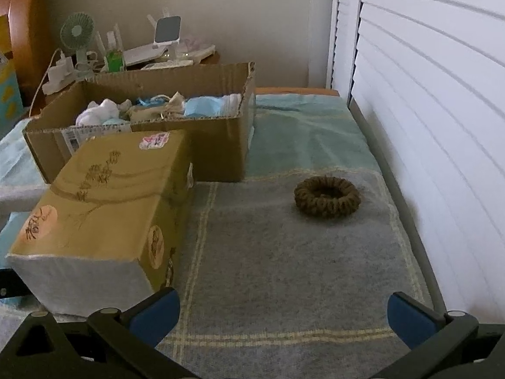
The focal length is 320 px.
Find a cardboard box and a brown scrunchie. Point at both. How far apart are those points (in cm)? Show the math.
Cardboard box: at (220, 140), depth ~ 24.3 cm
Brown scrunchie: at (323, 197), depth ~ 23.4 cm
Difference in the image plane ~ 9.0 cm
Depth difference = 24.3 - 23.4 = 0.9 cm
Distance = sqrt(difference in the image plane**2 + depth difference**2) = sqrt(9.0**2 + 0.9**2) = 9.0 cm
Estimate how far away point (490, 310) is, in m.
0.144
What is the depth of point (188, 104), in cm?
27.5
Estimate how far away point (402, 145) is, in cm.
27.8
